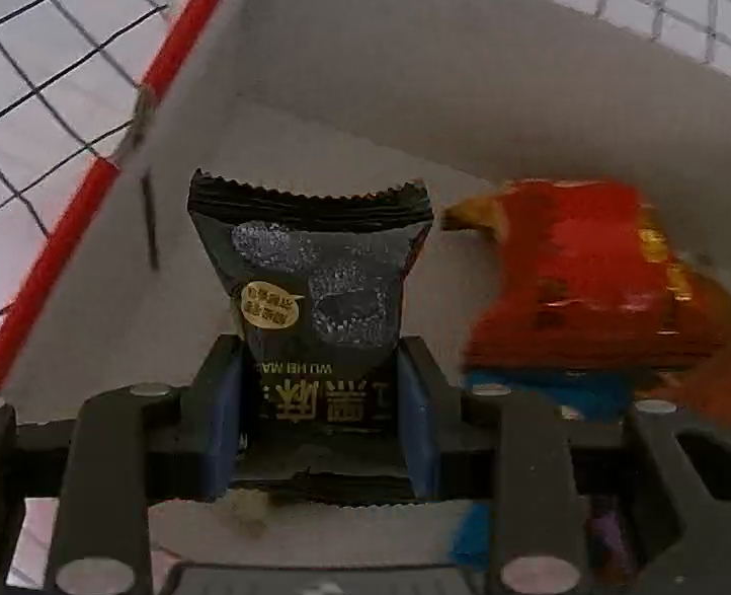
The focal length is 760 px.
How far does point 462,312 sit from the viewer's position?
1.060 ft

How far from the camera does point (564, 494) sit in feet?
0.253

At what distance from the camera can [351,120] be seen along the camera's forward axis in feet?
1.112

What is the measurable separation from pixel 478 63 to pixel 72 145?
185 mm

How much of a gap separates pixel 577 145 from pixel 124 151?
196 millimetres

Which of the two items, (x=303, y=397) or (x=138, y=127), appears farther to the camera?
(x=138, y=127)

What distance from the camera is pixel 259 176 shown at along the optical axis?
1.083 feet

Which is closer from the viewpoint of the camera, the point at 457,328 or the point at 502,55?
the point at 502,55

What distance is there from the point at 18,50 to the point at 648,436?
1.134ft

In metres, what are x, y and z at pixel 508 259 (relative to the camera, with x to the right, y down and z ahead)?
(0.055, -0.014, 0.288)

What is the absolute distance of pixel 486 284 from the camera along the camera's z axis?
330 millimetres

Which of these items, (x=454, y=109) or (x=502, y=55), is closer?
(x=502, y=55)

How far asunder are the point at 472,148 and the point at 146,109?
16.5 cm

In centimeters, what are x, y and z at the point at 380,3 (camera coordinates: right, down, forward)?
(0.6, -11.4, 28.0)

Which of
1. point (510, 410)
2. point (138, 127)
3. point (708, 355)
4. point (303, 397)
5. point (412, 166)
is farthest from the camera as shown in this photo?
point (412, 166)

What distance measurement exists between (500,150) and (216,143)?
0.127 meters

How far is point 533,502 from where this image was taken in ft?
0.250

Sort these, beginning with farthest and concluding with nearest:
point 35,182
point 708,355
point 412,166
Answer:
point 412,166 > point 35,182 > point 708,355

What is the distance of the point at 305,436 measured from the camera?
136 millimetres

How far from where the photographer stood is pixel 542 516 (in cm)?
7.3

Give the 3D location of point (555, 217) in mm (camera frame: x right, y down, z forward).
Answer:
(71, -29, 278)

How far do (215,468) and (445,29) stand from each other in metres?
0.231

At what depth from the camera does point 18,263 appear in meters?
0.292
